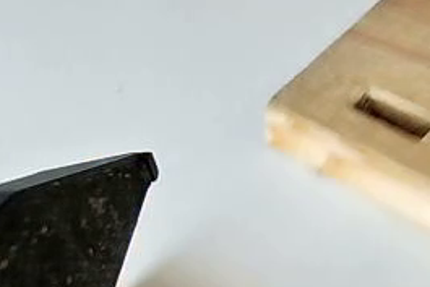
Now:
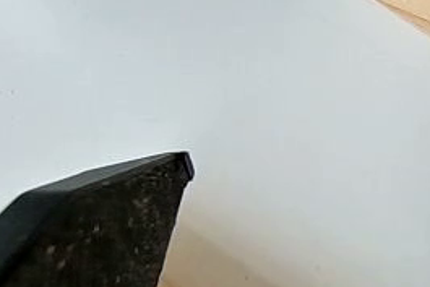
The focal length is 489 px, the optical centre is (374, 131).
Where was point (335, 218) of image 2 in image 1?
out of view
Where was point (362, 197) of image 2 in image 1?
[362, 283]
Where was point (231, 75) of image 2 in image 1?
[238, 156]
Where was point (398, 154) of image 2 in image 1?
[393, 249]
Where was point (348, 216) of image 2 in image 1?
out of view
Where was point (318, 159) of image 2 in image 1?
[322, 245]
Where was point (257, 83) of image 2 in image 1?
[263, 168]
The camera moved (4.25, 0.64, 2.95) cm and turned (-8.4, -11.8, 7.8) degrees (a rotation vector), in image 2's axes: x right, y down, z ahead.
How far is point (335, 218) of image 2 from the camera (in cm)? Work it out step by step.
Match in image 1: out of view, so can't triangulate
Estimated depth ≈ 15.2 cm
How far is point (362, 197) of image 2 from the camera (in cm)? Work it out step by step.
Match in image 1: (362, 283)
Lens distortion: small
Corrected for the turn = (362, 283) rotated by (8.4, 11.8, -7.8) degrees = (478, 203)
Parallax in x = 478 - 362 = 116 px
Pixels from centre = 478 - 374 = 104 px
Depth = (focal length · move right - pixels from centre · move ahead) / parallax = (489 · 4.25 - 104 · 2.95) / 116 = (2078.25 - 306.8) / 116 = 1771.45 / 116 = 15.3 cm
